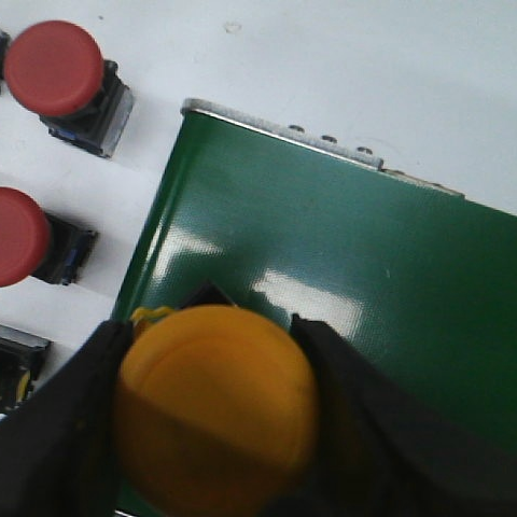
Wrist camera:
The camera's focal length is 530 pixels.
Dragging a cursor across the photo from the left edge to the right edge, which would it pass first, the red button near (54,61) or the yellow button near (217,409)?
the red button
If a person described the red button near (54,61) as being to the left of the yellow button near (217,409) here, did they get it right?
yes
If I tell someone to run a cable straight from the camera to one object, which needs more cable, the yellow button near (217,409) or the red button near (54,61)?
the red button
